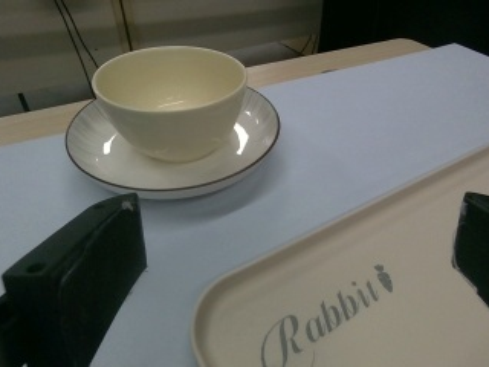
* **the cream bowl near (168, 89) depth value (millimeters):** 322
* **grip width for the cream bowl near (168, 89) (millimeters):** 101
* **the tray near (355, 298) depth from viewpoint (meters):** 0.207
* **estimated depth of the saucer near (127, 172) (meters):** 0.277
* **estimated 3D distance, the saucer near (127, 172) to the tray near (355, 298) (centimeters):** 20.2
